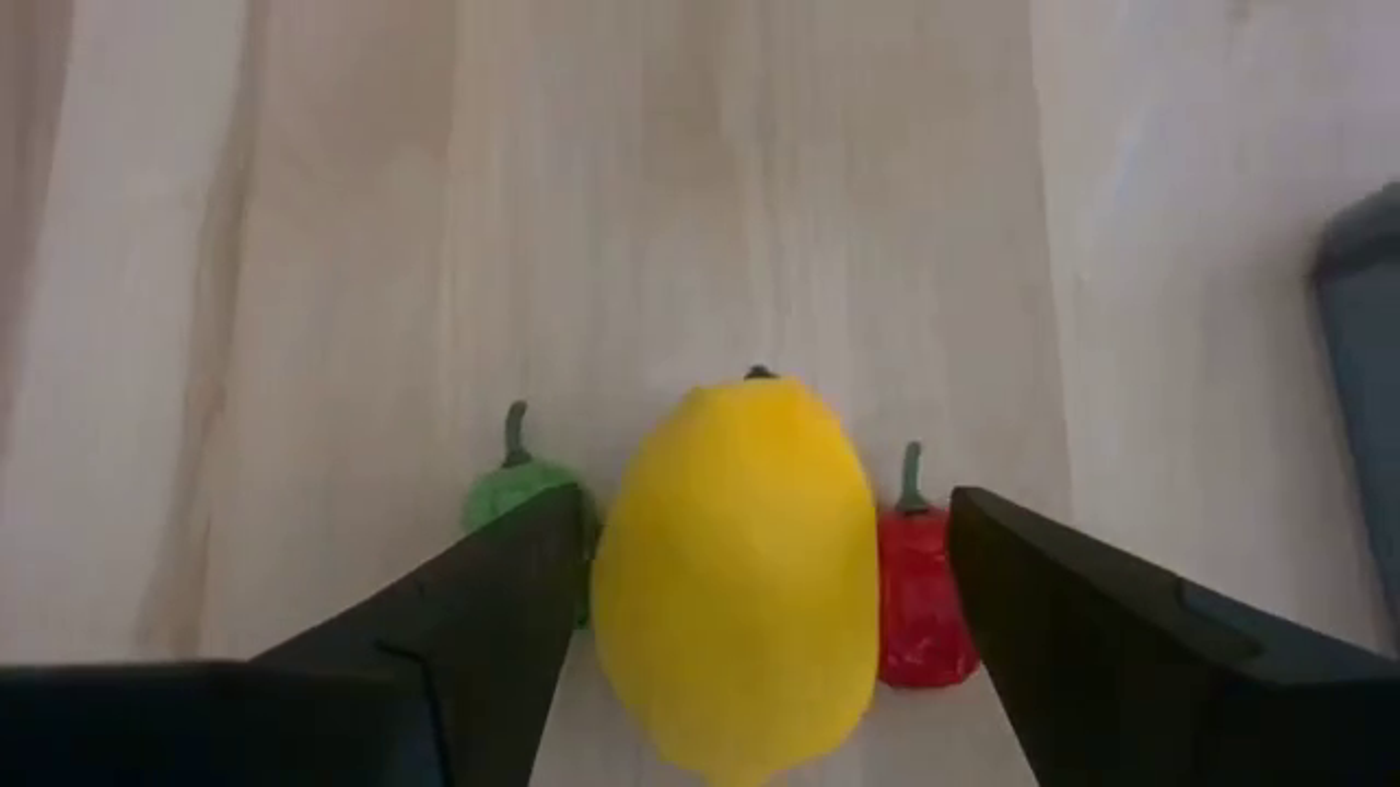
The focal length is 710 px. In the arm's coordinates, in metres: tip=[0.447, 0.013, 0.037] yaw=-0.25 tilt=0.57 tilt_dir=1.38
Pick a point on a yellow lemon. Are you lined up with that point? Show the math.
Yellow lemon: pixel (736, 573)
Where the gripper would land: (772, 519)
Gap right in the picture ≈ -0.006 m
Gap up in the picture ≈ -0.008 m
Picture right, in the arm's axes = (cos(yaw), sin(yaw)) = (cos(-0.25), sin(-0.25)) = (0.969, -0.247)
Picture up, in the arm's axes = (-sin(yaw), cos(yaw)) = (0.247, 0.969)
Move = gap right × picture right + gap up × picture up = -0.006 × (0.969, -0.247) + (-0.008) × (0.247, 0.969) = (-0.008, -0.006) m
Goal = tip + move = (0.447, 0.013) + (-0.008, -0.006) = (0.439, 0.007) m
Length of the move = √((-0.008)² + (-0.006)²) = 0.010 m
Lined up (within 0.02 m)? 0.010 < 0.02, so yes
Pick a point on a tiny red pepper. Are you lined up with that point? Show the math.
Tiny red pepper: pixel (924, 589)
Where the gripper would land: (772, 519)
Gap right in the picture ≈ 0.027 m
Gap up in the picture ≈ -0.012 m
Picture right, in the arm's axes = (cos(yaw), sin(yaw)) = (cos(-0.25), sin(-0.25)) = (0.969, -0.247)
Picture up, in the arm's axes = (-sin(yaw), cos(yaw)) = (0.247, 0.969)
Move = gap right × picture right + gap up × picture up = 0.027 × (0.969, -0.247) + (-0.012) × (0.247, 0.969) = (0.023, -0.018) m
Goal = tip + move = (0.447, 0.013) + (0.023, -0.018) = (0.470, -0.005) m
Length of the move = √(0.023² + (-0.018)²) = 0.029 m
Lined up (within 0.02 m)? 0.029 ≥ 0.02, so no
